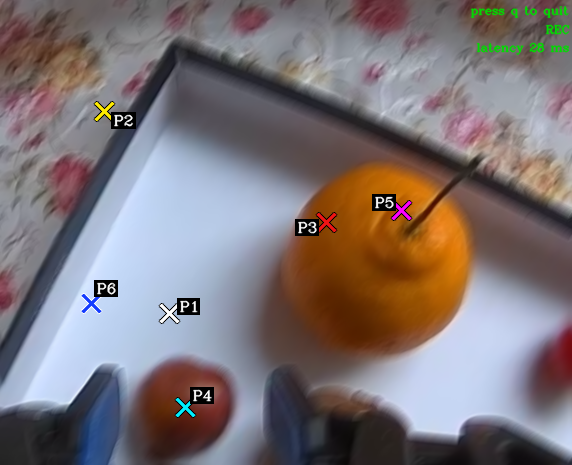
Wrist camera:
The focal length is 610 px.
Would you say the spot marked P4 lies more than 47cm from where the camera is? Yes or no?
no
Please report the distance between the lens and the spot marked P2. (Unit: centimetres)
about 27.2cm
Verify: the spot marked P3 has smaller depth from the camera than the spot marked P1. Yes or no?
yes
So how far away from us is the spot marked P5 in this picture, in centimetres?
about 19.4cm
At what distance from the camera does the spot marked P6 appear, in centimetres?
about 23.8cm
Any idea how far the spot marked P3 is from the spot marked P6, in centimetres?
about 10.4cm
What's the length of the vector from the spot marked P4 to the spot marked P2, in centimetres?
about 14.5cm
